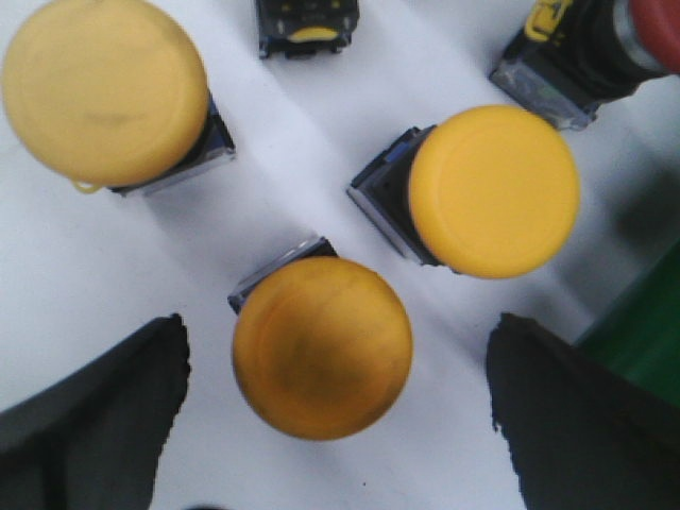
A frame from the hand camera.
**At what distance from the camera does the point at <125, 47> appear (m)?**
0.101 m

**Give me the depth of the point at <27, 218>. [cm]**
16.8 cm

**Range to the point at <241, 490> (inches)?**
7.1 in

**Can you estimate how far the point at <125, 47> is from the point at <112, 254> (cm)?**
9.0 cm

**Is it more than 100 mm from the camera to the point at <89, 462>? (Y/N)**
N

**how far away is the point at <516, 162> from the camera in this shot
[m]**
0.113 m

